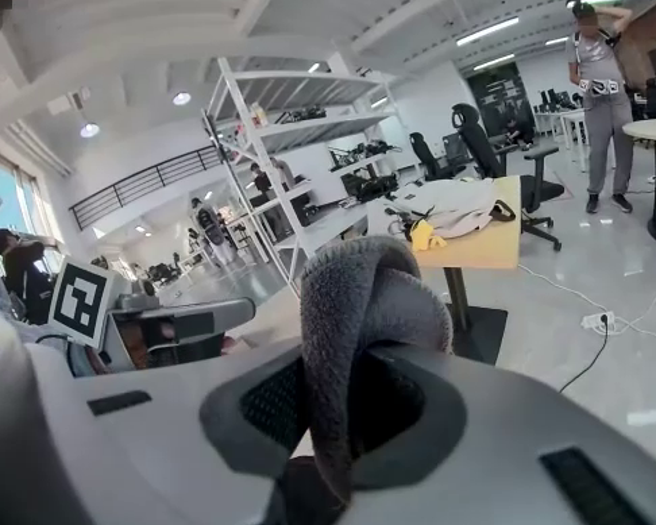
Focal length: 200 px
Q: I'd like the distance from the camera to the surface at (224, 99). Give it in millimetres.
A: 1065 mm from the camera.
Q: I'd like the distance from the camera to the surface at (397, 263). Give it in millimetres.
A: 93 mm from the camera.
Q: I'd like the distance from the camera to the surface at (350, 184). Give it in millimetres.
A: 4990 mm from the camera.
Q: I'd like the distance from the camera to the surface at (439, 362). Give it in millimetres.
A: 70 mm from the camera.
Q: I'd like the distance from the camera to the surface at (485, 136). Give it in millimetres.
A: 892 mm from the camera.
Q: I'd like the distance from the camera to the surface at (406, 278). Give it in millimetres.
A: 94 mm from the camera.
